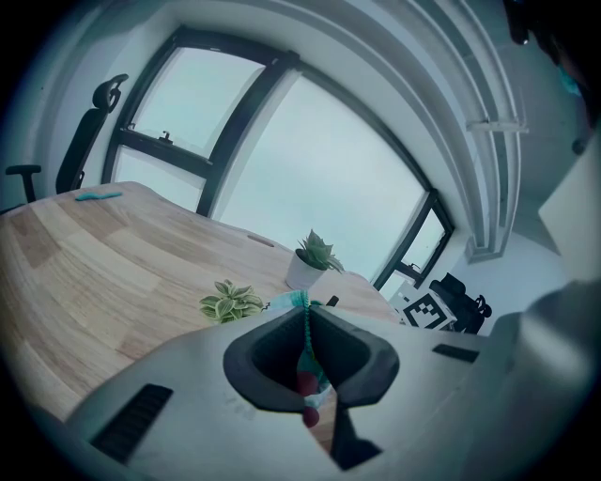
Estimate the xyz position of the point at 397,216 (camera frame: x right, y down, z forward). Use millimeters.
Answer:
(892, -211, 1191)

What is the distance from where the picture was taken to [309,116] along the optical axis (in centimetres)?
73.9

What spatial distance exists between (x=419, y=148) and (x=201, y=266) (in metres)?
1.442

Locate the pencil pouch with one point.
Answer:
[286, 303]

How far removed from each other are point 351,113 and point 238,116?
2.442 feet

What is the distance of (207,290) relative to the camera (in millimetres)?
239

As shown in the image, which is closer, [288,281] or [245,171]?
[288,281]

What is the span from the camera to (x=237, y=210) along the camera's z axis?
0.865 metres

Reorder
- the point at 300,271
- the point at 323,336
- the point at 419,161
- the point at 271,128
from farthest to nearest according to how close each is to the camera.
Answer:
the point at 419,161 > the point at 271,128 > the point at 300,271 > the point at 323,336

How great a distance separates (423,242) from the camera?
1410mm

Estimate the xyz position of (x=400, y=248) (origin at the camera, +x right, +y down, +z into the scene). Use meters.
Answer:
(0.988, 0.099, 1.279)

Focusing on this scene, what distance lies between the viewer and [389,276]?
1.345m

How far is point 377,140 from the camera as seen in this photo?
88.3 cm

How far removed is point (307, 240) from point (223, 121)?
86.5 centimetres

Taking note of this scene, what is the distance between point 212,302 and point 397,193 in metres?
1.426

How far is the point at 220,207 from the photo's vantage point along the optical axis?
0.824m

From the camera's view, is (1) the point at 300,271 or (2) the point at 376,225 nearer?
(1) the point at 300,271

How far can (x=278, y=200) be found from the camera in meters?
0.902
